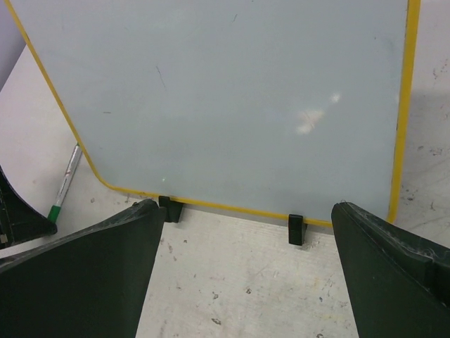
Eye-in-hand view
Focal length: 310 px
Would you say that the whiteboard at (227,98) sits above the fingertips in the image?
Yes

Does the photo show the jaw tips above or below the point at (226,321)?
Above

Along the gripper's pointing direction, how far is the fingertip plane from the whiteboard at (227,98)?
118 millimetres

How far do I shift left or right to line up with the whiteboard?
Left by 17 millimetres

